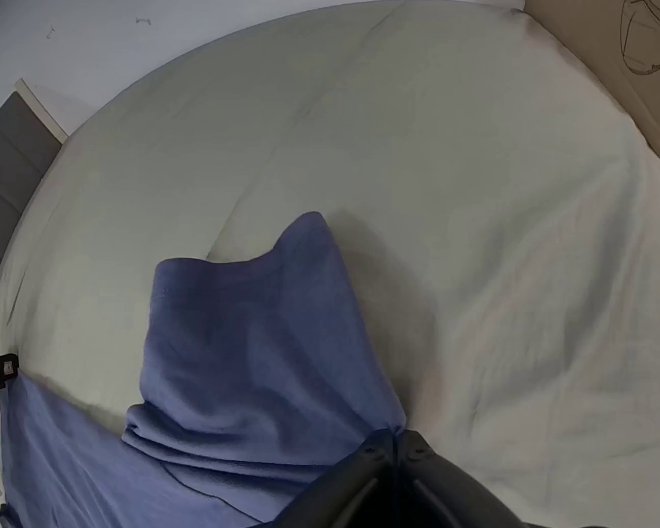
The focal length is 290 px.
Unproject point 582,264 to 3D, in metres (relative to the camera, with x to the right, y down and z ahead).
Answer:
(0.145, -0.006, 0.125)

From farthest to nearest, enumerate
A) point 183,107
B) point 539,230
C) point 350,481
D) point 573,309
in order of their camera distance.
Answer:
point 183,107
point 539,230
point 573,309
point 350,481

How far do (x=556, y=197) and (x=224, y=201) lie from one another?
0.24 metres

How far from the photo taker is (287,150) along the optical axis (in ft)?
0.74

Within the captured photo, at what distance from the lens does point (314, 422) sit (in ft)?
0.40

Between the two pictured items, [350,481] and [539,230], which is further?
[539,230]

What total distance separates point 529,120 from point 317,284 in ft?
0.73

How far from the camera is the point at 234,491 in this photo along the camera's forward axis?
0.11 metres

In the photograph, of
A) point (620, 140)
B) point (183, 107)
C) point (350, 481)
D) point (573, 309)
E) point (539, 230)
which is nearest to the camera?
point (350, 481)

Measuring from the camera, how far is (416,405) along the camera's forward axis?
117 mm

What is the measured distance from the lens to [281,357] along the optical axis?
13.9 cm

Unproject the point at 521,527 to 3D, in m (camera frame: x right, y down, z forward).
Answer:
(0.039, 0.057, 0.034)

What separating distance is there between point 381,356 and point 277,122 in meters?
0.23

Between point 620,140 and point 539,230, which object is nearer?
point 539,230

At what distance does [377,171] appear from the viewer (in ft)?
0.62

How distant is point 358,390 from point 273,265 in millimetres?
87

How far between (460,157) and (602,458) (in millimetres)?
207

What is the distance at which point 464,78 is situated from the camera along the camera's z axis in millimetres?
237

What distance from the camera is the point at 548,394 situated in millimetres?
101

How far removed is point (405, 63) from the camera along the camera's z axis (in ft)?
0.89

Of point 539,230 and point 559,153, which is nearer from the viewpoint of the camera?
point 539,230

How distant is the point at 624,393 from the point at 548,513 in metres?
0.08

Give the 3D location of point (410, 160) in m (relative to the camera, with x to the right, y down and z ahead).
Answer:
(0.052, -0.073, 0.189)
